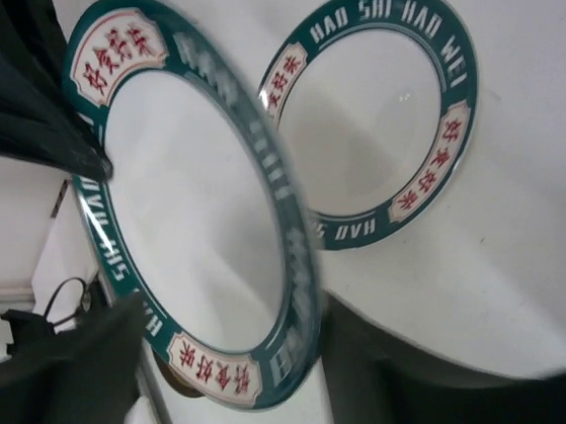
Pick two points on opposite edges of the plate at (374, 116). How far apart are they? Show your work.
Actual span ≈ 13.6 cm
Edge pixels: (289, 147), (477, 71)
Apparent span = √((477 − 289)² + (147 − 71)²) = 203 px
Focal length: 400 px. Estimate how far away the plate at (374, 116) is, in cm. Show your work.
Depth = focal length × actual span / apparent span = 400 × 13.6 / 203 = 26.8 cm
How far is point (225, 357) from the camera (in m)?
0.183
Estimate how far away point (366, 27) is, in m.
0.273
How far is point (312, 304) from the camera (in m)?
0.118
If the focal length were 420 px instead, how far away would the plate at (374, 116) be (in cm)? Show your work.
Depth = focal length × actual span / apparent span = 420 × 13.6 / 203 = 28.1 cm
